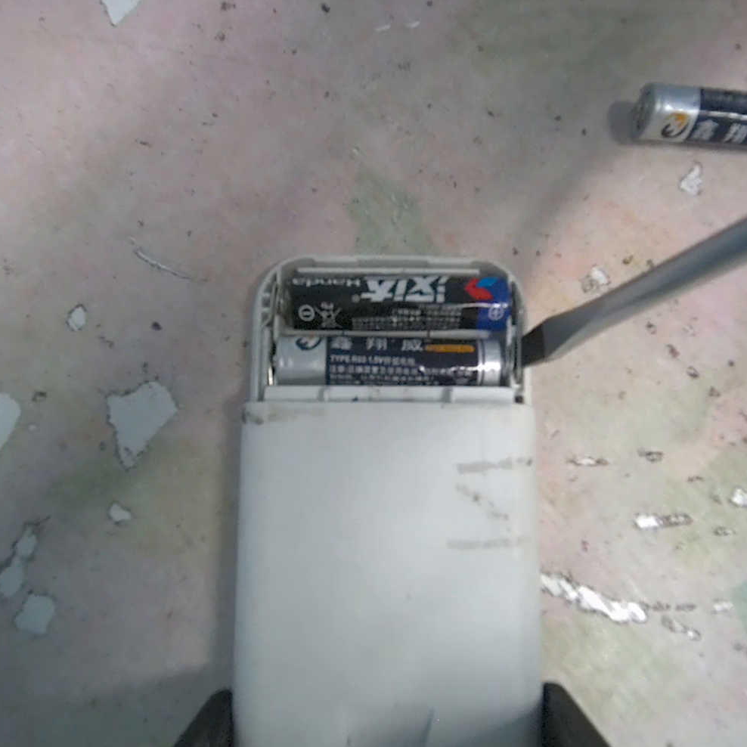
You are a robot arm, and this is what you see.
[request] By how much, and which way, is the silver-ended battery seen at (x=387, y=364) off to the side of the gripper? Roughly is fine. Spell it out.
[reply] right: two millimetres
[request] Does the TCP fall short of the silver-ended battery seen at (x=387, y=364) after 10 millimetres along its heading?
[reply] yes
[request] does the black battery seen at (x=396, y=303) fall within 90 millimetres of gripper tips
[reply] yes
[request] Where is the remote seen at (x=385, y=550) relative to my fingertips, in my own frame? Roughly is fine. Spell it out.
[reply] right: one millimetre / up: thirty millimetres / forward: six millimetres
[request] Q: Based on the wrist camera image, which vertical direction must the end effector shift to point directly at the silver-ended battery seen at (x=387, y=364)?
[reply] up
